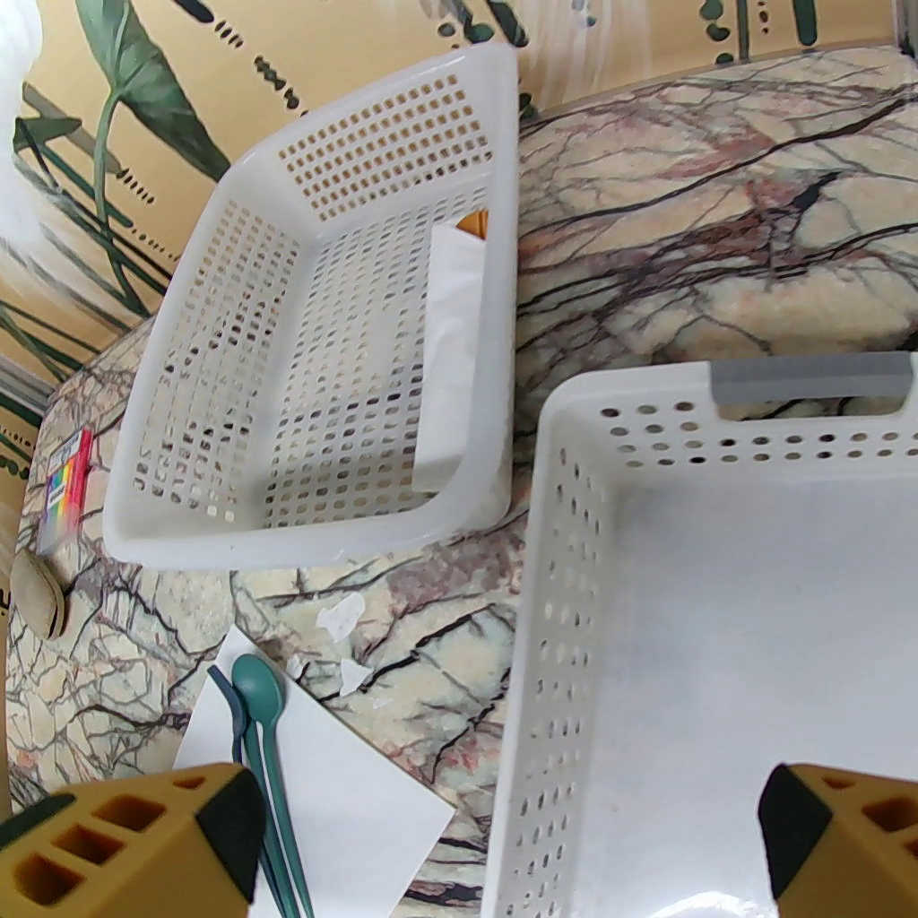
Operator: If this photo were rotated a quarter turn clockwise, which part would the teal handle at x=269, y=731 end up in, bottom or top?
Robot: Top
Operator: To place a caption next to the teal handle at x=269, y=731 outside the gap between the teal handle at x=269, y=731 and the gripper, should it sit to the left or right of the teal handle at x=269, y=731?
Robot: Left
